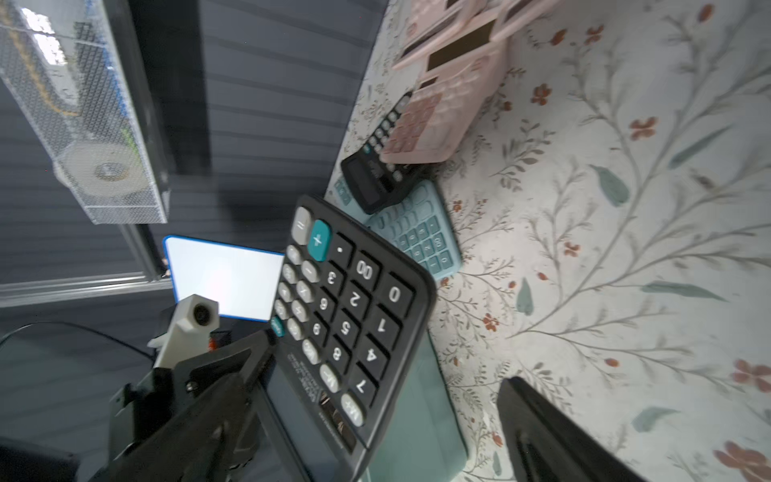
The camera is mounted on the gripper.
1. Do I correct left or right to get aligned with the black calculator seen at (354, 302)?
Left!
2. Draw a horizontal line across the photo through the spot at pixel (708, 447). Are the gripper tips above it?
Yes.
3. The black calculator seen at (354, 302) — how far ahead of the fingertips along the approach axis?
Something like 0.042 m.
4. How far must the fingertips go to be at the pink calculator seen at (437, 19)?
I'd put it at 0.367 m.
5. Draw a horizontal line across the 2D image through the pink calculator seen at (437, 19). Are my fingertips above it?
No.
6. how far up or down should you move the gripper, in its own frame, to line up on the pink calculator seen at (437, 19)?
The gripper should go 0.158 m up.
